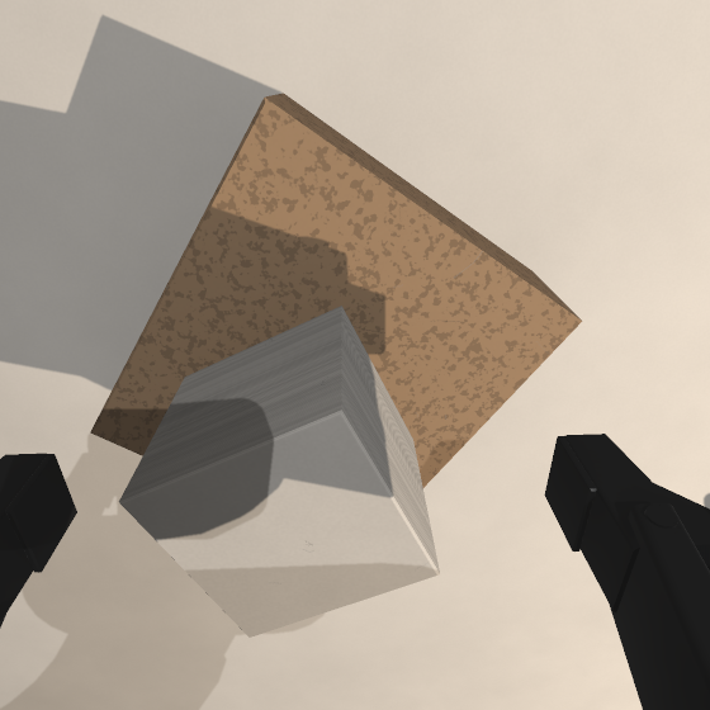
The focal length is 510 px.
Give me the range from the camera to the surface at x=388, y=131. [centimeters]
about 15 centimeters
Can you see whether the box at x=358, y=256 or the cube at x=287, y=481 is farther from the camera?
the box
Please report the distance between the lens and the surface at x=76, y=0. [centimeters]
about 13 centimeters
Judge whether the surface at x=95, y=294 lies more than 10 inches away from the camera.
no
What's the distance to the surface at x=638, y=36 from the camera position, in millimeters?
about 141 millimeters
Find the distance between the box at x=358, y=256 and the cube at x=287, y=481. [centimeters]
about 6 centimeters
